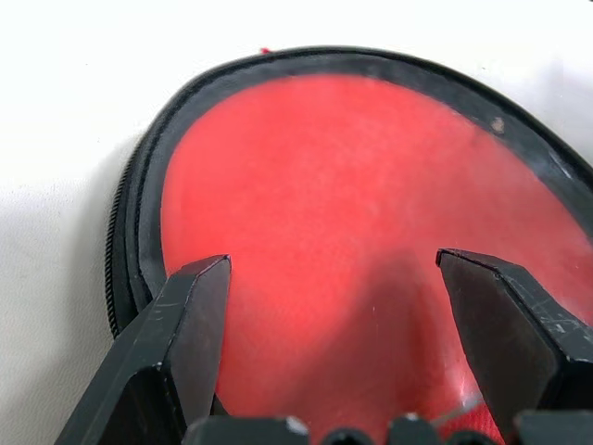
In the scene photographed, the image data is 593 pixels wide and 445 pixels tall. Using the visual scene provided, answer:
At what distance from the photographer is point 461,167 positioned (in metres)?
0.15

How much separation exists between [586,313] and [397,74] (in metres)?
0.12

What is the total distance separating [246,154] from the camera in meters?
0.13

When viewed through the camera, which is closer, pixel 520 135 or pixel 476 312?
pixel 476 312

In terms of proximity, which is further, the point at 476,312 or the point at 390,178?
the point at 390,178

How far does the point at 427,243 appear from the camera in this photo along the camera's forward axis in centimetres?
12.6

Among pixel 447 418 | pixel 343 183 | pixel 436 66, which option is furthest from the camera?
pixel 436 66

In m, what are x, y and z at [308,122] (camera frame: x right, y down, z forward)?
(0.005, -0.041, 0.148)

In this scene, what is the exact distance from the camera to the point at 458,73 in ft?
0.60

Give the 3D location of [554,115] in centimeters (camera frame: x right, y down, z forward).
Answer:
(16.3, -6.8, 22.6)

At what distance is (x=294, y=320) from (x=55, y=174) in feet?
0.32

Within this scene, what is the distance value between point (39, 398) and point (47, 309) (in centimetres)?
2.4

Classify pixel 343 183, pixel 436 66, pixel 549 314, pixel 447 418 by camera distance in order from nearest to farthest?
pixel 549 314
pixel 447 418
pixel 343 183
pixel 436 66

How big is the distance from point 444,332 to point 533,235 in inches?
2.53

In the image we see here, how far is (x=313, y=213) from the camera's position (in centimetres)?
12.4

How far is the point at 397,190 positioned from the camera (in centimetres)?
13.8

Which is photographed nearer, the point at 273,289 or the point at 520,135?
the point at 273,289

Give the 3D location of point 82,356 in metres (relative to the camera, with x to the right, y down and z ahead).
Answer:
(-0.057, 0.036, 0.097)

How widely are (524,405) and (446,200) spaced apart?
3.46 inches

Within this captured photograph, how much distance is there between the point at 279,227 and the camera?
119 millimetres

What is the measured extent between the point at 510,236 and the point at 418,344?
0.210ft

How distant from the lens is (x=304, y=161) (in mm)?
137

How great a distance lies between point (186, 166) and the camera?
12.1cm
